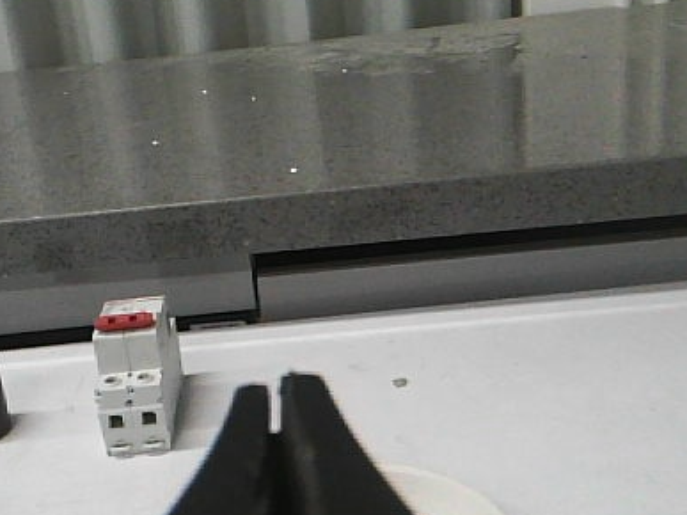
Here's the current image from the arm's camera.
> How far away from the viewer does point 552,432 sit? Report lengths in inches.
18.5 inches
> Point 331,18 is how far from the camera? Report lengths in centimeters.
106.7 centimeters
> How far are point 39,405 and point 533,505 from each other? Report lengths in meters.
0.292 meters
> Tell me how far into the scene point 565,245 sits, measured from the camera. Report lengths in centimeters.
61.0 centimeters
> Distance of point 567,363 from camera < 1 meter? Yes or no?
yes
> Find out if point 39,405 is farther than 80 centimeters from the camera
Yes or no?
no
